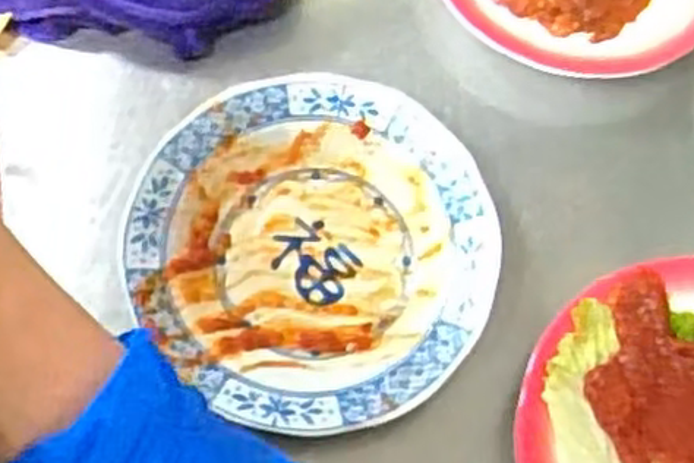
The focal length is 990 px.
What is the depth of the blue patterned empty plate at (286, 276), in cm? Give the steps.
Edges: (119, 254), (501, 254)
Real span ~ 18.0 cm
Span in pixels = 501 - 119 = 382 px
Distance from the camera = focal length * real span / span in pixels = 990 * 18.0 / 382 = 46.6 cm
